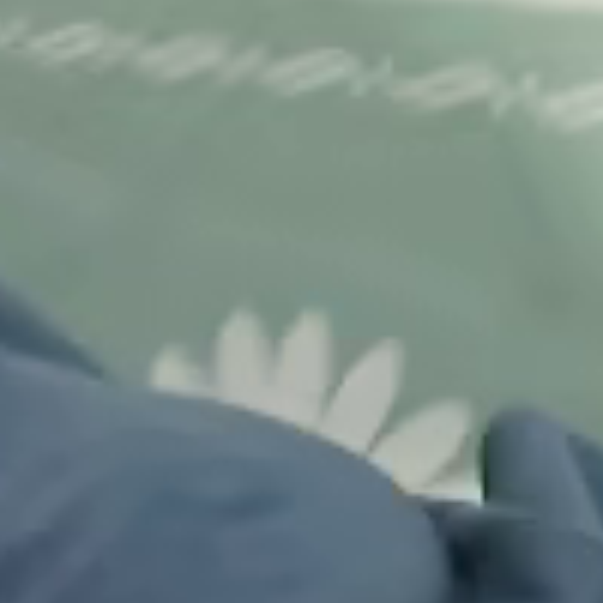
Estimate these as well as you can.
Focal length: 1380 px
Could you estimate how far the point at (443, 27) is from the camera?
34.0 cm.

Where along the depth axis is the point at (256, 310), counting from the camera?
35.7 cm.

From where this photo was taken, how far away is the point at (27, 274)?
38.4 cm.

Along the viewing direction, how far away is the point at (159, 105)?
36.9 cm.

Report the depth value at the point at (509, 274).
33.0 cm.

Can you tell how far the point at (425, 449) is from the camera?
33.6 cm.

